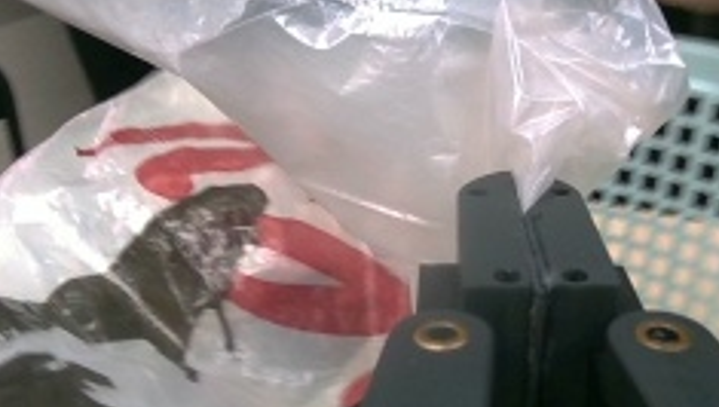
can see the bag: yes
